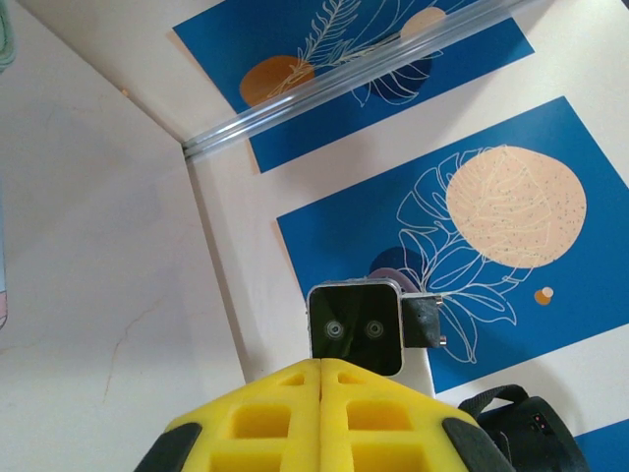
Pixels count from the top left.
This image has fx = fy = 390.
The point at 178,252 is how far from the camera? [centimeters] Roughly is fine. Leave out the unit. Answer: 62
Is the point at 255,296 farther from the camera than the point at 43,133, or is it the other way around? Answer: point at 255,296
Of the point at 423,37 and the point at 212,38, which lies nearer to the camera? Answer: point at 212,38
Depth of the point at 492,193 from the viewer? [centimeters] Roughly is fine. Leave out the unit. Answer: 73
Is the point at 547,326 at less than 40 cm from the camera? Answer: no
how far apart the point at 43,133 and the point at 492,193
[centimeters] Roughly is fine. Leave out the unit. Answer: 71
